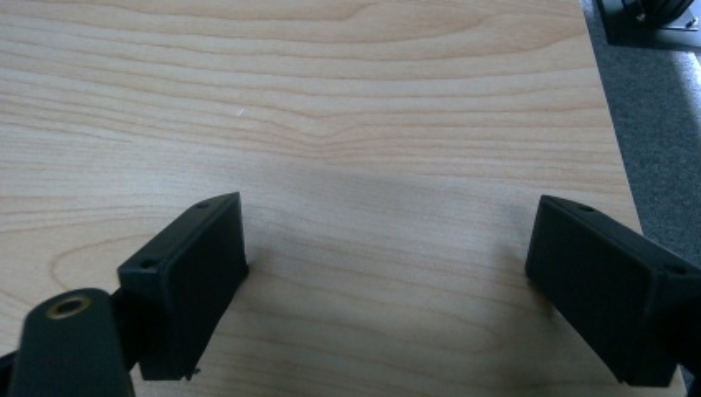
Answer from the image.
Pick the farther one: the spot at (557,80) or the spot at (260,286).
(1) the spot at (557,80) (2) the spot at (260,286)
Answer:
1
the depth at the spot at (80,71)?
(1) 3 cm (2) 2 cm (3) 7 cm (4) 14 cm
Answer:
4
Tell me: the spot at (164,318) or the spot at (238,149), which is nearer the camera?
(1) the spot at (164,318) (2) the spot at (238,149)
Answer:
1
Calculate the distance from the spot at (238,149) to the spot at (164,318).
(1) 15 cm (2) 7 cm
Answer:
2
